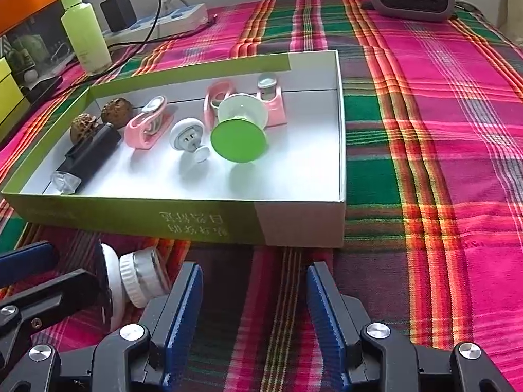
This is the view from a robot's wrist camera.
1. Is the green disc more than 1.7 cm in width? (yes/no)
Yes
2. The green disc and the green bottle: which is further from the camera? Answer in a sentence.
That's the green bottle.
